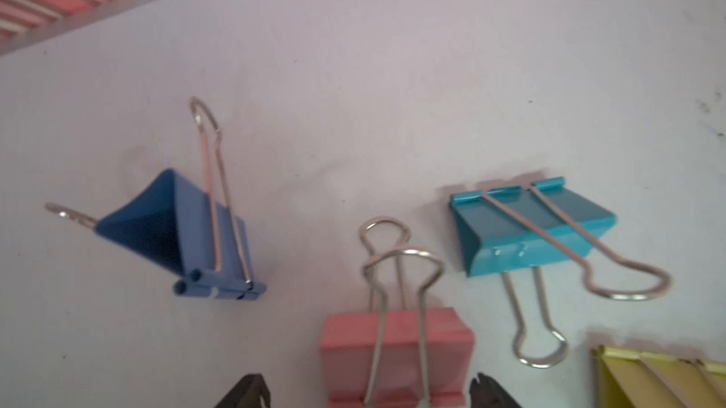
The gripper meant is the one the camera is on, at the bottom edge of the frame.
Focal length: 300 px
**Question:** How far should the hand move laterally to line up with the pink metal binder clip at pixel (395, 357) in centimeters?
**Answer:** Right: 1.0 centimeters

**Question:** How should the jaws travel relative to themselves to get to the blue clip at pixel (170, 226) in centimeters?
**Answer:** Left: 5.5 centimeters, then up: 4.8 centimeters, then forward: 1.4 centimeters

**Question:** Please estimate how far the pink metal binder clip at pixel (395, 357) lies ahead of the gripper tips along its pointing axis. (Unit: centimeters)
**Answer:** 0.6 centimeters

